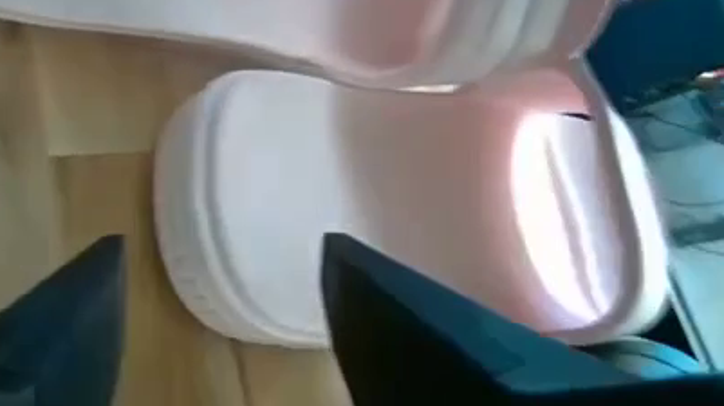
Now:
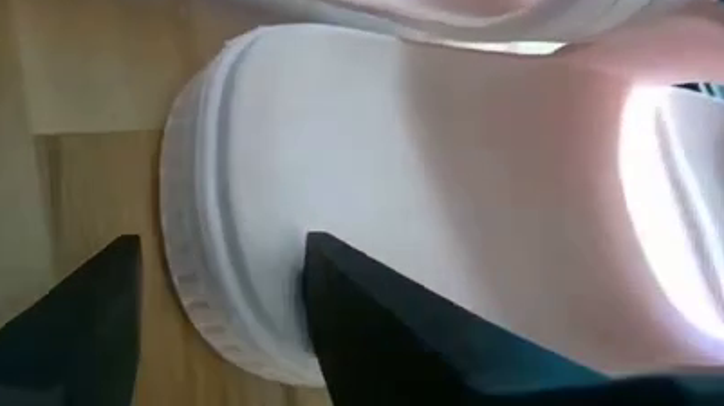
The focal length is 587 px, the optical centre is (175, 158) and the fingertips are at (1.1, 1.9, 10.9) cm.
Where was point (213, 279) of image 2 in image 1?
[202, 261]
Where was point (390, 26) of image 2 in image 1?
[322, 73]
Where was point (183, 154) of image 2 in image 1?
[177, 170]
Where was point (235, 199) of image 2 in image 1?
[218, 203]
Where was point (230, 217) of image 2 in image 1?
[214, 216]
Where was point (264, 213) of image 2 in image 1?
[238, 214]
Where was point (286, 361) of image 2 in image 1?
[252, 322]
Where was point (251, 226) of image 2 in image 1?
[230, 223]
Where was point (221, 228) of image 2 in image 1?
[208, 224]
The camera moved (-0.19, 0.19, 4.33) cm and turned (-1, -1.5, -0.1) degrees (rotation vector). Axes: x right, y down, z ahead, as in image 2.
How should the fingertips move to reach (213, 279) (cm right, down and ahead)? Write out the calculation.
Match in image 1: (202, 261)
Lens distortion: small
With the camera's turn undone = (202, 261) rotated by (1, 1.5, 0.1) degrees = (217, 251)
Disparity in y = 251 − 279 = -28 px
Pixels from centre = 251 − 158 = 93 px
Depth = (focal length × move down − pixels from centre × move ahead) ÷ disparity = (587 × 0.19 − 93 × 4.33) ÷ (-28) = (111.53 − 402.69) ÷ (-28) = -291.16 ÷ (-28) = 10.4 cm
Right of the camera = (x − centre x) × depth ÷ focal length = (213 − 175) × 10.4 ÷ 587 = 0.7 cm
Down from the camera = (y − centre y) × depth ÷ focal length = (279 − 158) × 10.4 ÷ 587 = 2.1 cm
Offset = (right, down, depth) − fingertips = (0.7, 2.1, 10.4) − (1.1, 1.9, 10.9) = (-0.4, 0.2, -0.5) cm
Between the fingers? yes
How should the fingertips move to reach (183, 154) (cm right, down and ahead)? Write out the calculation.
Match in image 1: (177, 170)
Lens distortion: small
With the camera's turn undone = (177, 170) rotated by (1, 1.5, 0.1) degrees = (192, 160)
Disparity in x = 192 − 183 = 9 px, too small to triangulate
Depth by eye ≈ 11.7 cm
Right of the camera = (x − centre x) × depth ÷ focal length = (183 − 175) × 11.7 ÷ 587 = 0.2 cm
Down from the camera = (y − centre y) × depth ÷ focal length = (154 − 158) × 11.7 ÷ 587 = -0.1 cm
Offset = (right, down, depth) − fingertips = (0.2, -0.1, 11.7) − (1.1, 1.9, 10.9) = (-0.9, -2.0, 0.8) cm
Between the fingers? maybe
